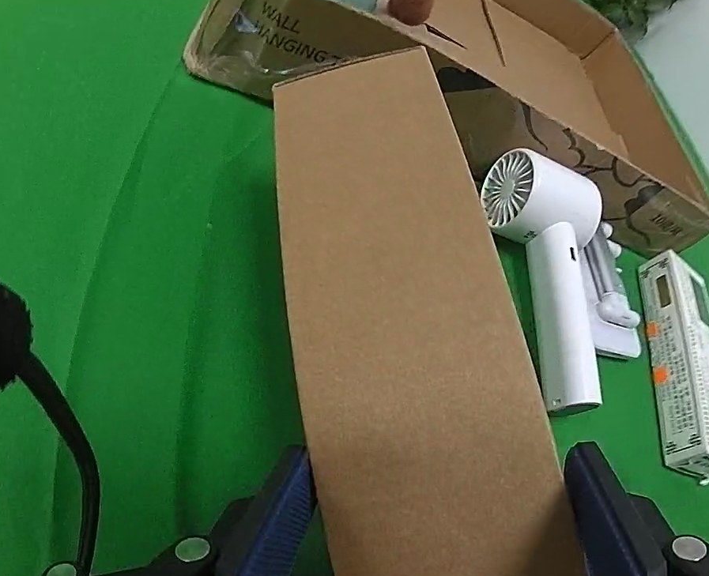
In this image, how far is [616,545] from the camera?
69mm

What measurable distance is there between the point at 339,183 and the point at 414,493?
0.306 feet

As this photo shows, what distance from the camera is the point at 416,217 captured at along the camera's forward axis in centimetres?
13.7

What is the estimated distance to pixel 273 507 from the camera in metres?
0.091

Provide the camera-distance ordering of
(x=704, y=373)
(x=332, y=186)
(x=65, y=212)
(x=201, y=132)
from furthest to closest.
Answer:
(x=704, y=373)
(x=201, y=132)
(x=65, y=212)
(x=332, y=186)

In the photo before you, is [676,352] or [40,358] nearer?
[40,358]

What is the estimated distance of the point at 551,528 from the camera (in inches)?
3.67

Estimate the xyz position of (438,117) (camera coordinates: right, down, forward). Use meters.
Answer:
(0.026, -0.057, 0.153)

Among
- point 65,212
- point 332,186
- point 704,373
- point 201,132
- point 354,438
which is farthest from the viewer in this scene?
point 704,373

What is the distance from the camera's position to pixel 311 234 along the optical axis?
144mm

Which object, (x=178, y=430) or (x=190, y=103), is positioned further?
(x=190, y=103)

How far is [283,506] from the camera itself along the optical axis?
9.3cm

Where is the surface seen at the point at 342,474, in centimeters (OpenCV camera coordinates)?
(-0.4, 4.5, 11.1)

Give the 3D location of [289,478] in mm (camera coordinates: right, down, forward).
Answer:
(-15, 42, 102)

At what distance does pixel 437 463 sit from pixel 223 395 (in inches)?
4.13

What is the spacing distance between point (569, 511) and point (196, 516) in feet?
0.421

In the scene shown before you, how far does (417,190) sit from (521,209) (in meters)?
0.165

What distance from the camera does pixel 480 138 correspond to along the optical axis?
0.984 feet

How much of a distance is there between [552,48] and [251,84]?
464 millimetres

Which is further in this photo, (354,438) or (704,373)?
(704,373)

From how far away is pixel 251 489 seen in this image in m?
0.171

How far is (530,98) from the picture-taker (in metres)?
0.426

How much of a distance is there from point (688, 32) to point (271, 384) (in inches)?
46.01
